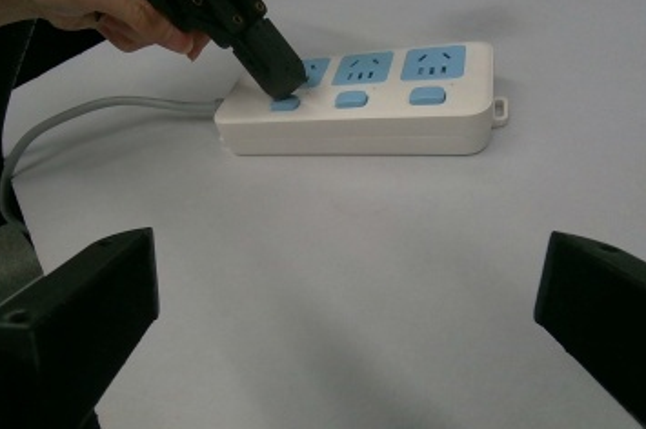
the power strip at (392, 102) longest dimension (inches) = 6.8
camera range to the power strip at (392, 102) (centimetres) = 21.4
